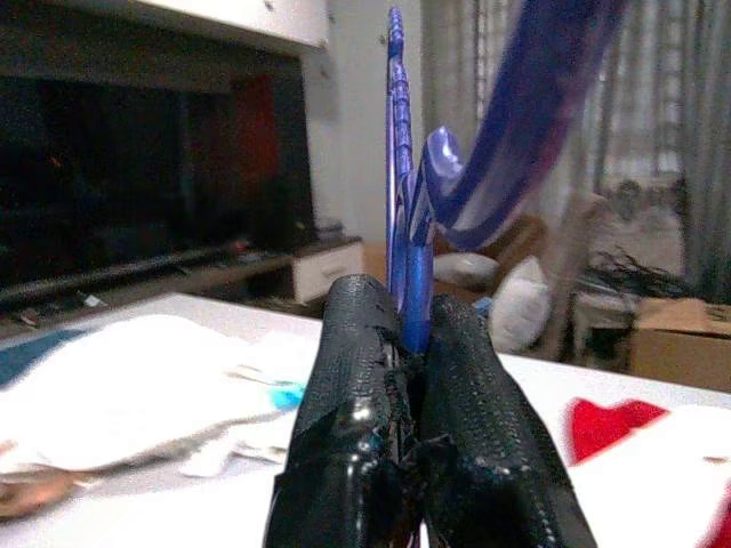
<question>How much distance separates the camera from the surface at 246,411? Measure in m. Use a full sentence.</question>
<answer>In this image, the depth of the surface at 246,411 is roughly 0.484 metres.</answer>
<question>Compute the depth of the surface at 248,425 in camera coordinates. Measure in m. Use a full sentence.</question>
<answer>The surface at 248,425 lies at roughly 0.486 metres from the camera.</answer>
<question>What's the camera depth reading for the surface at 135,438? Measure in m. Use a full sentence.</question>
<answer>Looking through the camera, the surface at 135,438 is about 0.471 metres away.</answer>
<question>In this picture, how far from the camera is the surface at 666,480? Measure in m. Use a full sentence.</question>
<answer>The distance from the camera to the surface at 666,480 is 0.329 metres.</answer>
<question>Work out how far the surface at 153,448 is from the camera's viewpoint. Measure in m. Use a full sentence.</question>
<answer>Along the camera's viewing axis, the surface at 153,448 is 0.463 metres out.</answer>
